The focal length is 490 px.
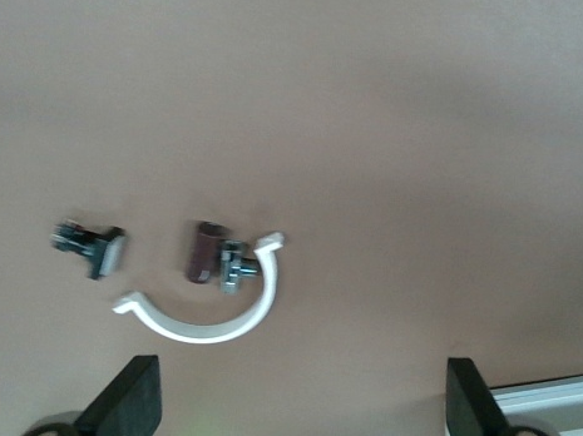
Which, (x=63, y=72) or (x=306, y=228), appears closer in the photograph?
(x=63, y=72)

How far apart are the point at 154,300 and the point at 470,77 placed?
42.0cm

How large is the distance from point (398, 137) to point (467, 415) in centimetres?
39.7

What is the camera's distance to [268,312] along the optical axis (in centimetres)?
57.8

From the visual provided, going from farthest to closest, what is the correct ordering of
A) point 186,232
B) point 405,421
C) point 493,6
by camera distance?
point 405,421
point 186,232
point 493,6

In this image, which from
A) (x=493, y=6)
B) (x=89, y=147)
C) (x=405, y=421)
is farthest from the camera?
(x=405, y=421)

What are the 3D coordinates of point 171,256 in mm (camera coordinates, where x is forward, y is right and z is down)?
(547, -131, 41)

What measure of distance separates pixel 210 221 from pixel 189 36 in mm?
187

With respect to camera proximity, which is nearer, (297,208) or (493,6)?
(493,6)

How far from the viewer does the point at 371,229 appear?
1.753ft

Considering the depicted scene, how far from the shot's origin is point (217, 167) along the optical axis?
19.85 inches

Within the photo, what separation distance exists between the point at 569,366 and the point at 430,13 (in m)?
0.492

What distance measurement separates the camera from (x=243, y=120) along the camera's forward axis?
1.590 ft

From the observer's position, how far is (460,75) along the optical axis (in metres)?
0.464

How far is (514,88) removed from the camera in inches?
18.47

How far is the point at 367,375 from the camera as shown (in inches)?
24.41

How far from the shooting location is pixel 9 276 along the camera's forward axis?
0.556 meters

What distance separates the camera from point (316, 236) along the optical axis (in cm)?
53.8

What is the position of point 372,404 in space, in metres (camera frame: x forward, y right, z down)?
(0.640, 0.108, 0.245)

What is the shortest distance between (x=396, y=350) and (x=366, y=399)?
0.279ft

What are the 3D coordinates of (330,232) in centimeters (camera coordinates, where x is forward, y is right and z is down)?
(53.5, 4.3, 1.5)

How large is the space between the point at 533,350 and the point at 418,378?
0.154 meters

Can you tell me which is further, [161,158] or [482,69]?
[161,158]
